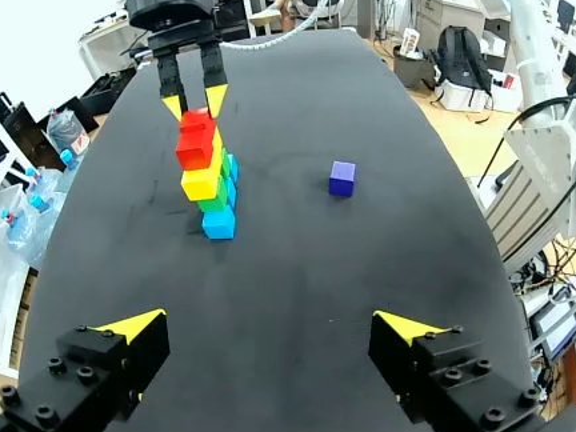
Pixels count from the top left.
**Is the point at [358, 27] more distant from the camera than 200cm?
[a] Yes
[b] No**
[a] Yes

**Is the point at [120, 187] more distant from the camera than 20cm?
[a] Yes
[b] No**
[a] Yes

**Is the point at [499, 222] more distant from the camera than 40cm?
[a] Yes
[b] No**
[a] Yes

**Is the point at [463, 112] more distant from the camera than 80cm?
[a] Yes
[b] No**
[a] Yes

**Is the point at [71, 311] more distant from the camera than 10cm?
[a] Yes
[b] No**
[a] Yes

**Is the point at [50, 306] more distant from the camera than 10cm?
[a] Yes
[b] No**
[a] Yes

